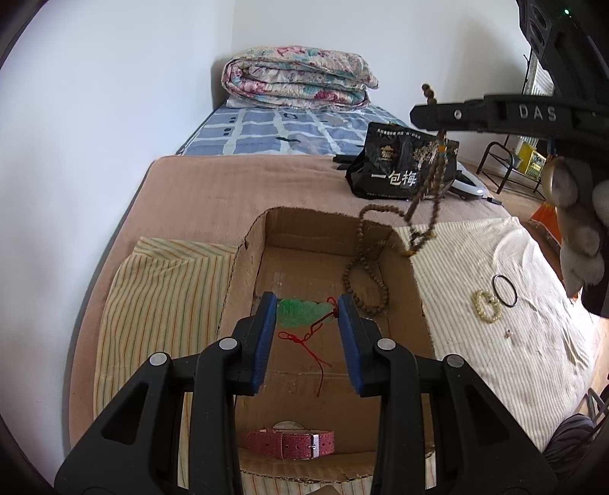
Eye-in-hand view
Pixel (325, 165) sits 20.2 inches from the camera.
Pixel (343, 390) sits 7.3 inches from the camera.
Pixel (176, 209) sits 13.5 inches from the camera.
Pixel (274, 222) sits 11.0 inches from the camera.
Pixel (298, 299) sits 9.9 inches from the camera.
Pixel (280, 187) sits 16.9 inches from the camera.
